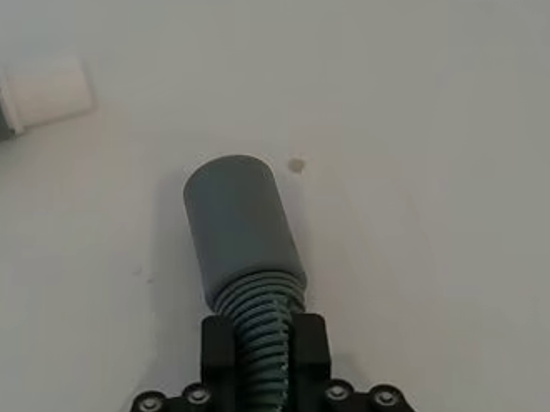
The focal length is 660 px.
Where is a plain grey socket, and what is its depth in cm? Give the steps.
Location: (244, 231)
Edges: (193, 242), (284, 213)
Size in pixels = sqrt((284 - 193)**2 + (242 - 213)**2) = 96 px
Actual size ~ 2.5 cm
Depth = focal length * actual size / size in pixels = 660 * 2.5 / 96 = 17.2 cm
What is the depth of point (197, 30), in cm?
21.7
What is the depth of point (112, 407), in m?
0.161
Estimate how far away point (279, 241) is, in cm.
17.0
